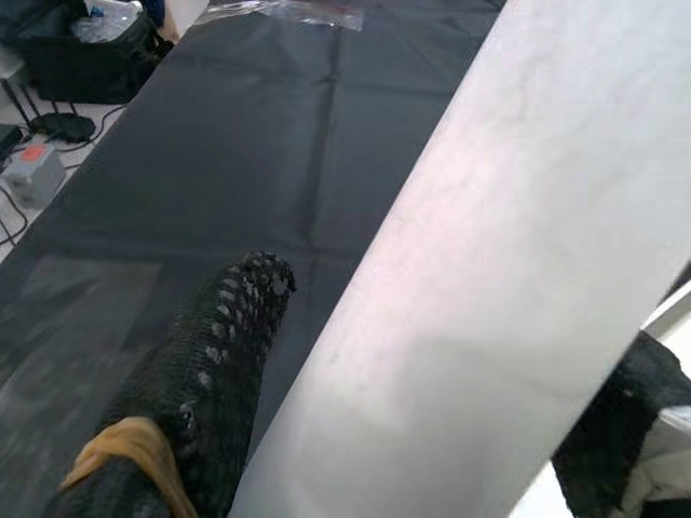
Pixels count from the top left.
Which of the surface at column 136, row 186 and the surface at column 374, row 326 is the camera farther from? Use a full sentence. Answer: Ranking the surface at column 136, row 186 and the surface at column 374, row 326 by depth, the farther comes out as the surface at column 136, row 186.
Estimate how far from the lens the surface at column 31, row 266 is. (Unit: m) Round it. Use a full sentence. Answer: The estimated depth of the surface at column 31, row 266 from the camera is 0.21 metres.
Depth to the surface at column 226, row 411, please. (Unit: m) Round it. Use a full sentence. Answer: The camera is separated from the surface at column 226, row 411 by 0.06 metres.
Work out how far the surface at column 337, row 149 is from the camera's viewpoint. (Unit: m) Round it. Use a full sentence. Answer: Along the camera's viewing axis, the surface at column 337, row 149 is 0.29 metres out.
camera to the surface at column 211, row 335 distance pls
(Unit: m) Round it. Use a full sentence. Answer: Looking through the camera, the surface at column 211, row 335 is about 0.07 metres away.
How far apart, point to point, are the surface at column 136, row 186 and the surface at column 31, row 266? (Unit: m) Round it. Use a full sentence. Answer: The straight-line distance between the surface at column 136, row 186 and the surface at column 31, row 266 is 0.07 metres.
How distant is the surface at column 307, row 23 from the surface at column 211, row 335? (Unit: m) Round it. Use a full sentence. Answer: distance from the surface at column 211, row 335 to the surface at column 307, row 23 is roughly 0.43 metres
